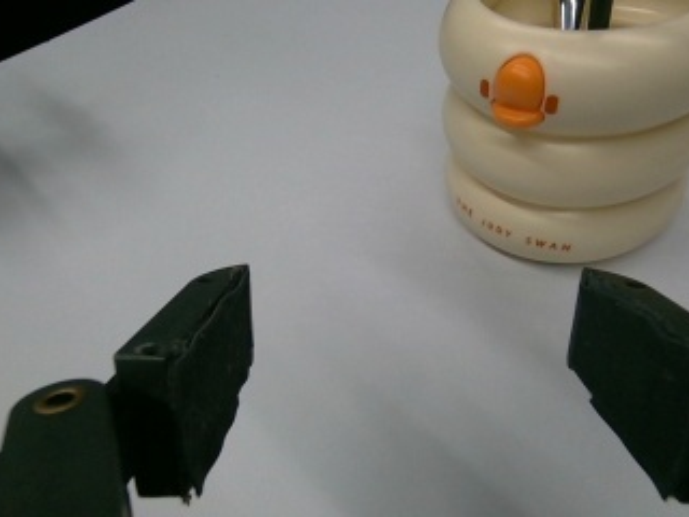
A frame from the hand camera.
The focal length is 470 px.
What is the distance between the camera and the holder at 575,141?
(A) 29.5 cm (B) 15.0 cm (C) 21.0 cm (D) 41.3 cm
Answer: B
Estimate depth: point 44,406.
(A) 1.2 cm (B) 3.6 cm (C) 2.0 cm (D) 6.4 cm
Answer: D
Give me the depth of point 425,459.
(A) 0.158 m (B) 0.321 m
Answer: A
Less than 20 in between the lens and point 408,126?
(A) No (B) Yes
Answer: B
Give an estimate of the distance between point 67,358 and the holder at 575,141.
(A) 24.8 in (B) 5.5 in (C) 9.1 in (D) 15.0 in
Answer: C
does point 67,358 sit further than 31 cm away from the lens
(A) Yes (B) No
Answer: B
